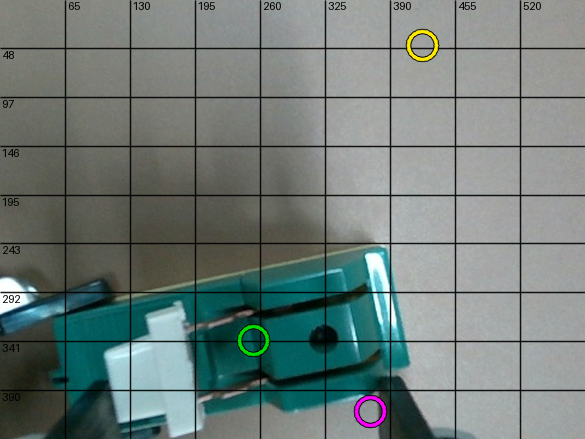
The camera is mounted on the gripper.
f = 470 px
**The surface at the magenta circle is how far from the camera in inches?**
7.4 in

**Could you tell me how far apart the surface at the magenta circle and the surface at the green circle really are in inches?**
2.7 in

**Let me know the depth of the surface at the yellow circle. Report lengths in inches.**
7.4 in

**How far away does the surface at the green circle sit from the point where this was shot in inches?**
6.0 in

